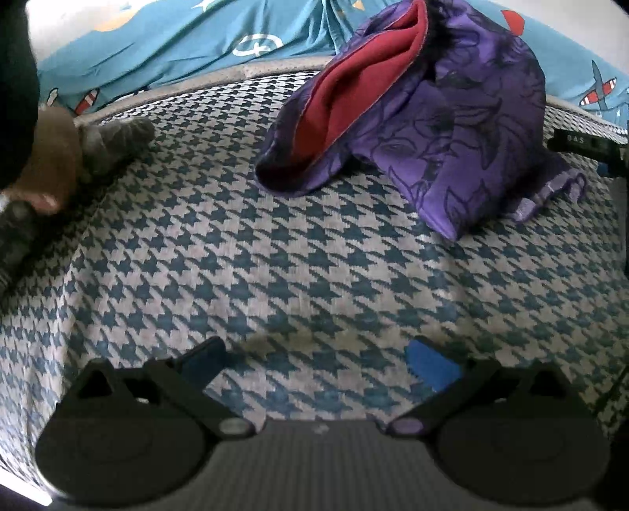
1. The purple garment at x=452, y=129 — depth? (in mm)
around 177 mm
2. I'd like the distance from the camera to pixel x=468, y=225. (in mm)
around 176 mm
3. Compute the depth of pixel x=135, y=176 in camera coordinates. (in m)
around 0.251 m
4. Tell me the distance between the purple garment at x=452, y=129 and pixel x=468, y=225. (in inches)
around 2.8 in
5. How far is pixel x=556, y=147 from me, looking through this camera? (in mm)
around 273 mm
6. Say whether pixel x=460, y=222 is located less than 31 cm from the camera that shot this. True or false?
true
